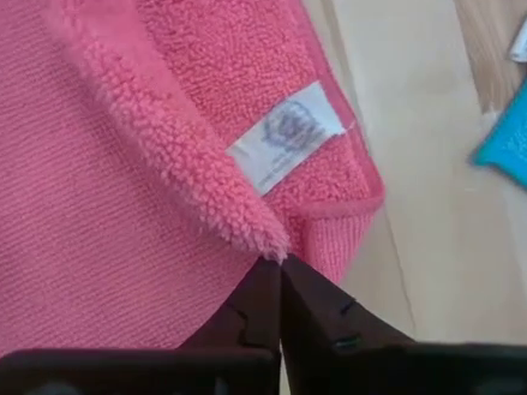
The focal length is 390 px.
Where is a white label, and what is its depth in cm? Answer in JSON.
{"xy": [289, 132], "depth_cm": 12.8}
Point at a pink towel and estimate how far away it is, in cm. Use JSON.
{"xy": [253, 238], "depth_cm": 11.2}
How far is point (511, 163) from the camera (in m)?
0.137
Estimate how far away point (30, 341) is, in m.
0.124
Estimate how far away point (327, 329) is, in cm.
6.4
